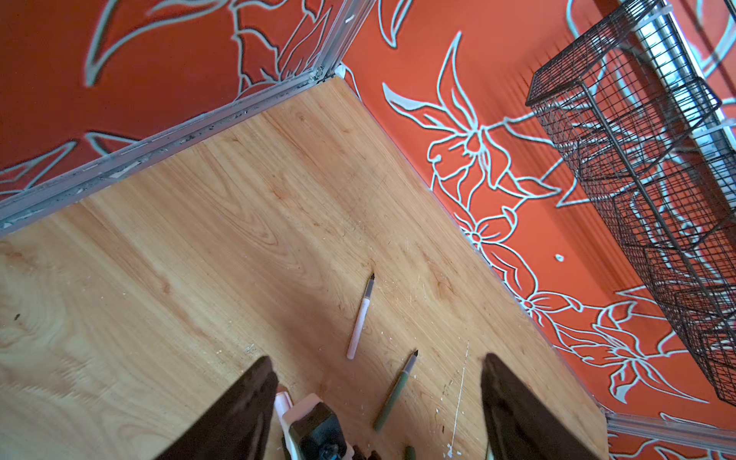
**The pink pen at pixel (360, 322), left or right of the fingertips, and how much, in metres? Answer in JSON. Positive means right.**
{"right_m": -0.016}

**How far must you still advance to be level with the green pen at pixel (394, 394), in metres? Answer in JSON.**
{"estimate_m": 0.169}

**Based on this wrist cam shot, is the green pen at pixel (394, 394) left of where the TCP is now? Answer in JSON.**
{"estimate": false}

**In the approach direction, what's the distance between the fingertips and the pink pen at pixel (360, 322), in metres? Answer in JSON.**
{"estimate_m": 0.214}

